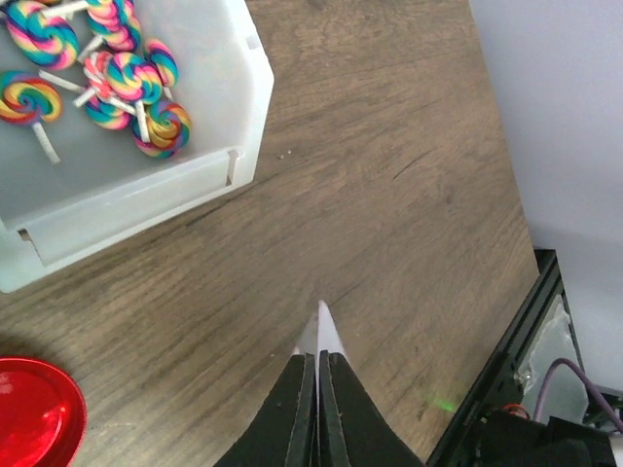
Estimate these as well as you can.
Left or right of the gripper: the white bin at (68,209)?
a) right
b) left
Answer: b
Along the approach direction, how far is the white bin at (68,209) past the fingertips?
a) 12.2cm
b) 6.2cm
Answer: b
To have my jaws aim straight at the white bin at (68,209), which way in my camera view: up or down?
a) up
b) down
Answer: a
